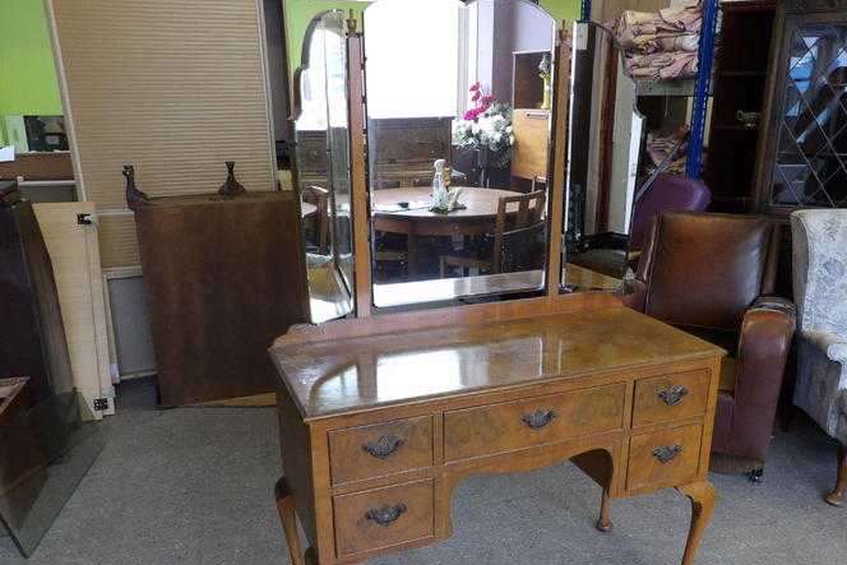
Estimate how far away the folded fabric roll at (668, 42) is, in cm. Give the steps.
Edge pixels: (632, 43), (698, 42)
Real size ≈ 36.9 cm
Size in the image = √((698 - 632)² + (43 - 42)²) = 66 px
Focal length ≈ 730 px
Distance from the camera = focal length · real size / size in the image = 730 · 36.9 / 66 = 408.1 cm
